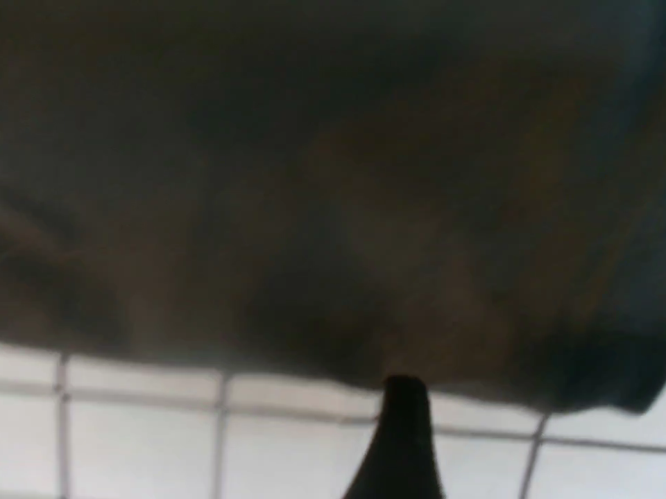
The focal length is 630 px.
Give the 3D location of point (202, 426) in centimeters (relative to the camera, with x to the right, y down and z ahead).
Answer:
(-3.9, 5.4, 19.1)

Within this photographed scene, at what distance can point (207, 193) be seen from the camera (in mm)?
164

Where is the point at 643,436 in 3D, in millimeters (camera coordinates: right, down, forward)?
(92, 56, 183)

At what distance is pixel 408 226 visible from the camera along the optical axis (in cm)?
16.5

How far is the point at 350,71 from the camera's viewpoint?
0.153 metres

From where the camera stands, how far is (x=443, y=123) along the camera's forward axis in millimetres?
156

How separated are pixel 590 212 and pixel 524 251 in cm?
1.9

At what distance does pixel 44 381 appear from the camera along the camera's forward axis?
0.625 ft

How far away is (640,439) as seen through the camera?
0.603 ft

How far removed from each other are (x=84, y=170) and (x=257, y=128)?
46 millimetres

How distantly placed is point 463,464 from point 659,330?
69 mm

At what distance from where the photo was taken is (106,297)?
175 millimetres

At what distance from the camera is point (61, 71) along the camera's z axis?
0.512 feet

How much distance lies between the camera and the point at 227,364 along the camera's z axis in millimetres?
180

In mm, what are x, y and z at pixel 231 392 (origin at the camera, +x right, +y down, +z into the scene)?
(-30, 42, 187)

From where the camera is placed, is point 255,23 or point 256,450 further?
point 256,450

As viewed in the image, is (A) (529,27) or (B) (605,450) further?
(B) (605,450)

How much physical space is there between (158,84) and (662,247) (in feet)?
0.442

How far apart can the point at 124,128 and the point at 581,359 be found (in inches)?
5.38

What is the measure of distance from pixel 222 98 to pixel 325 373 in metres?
0.081
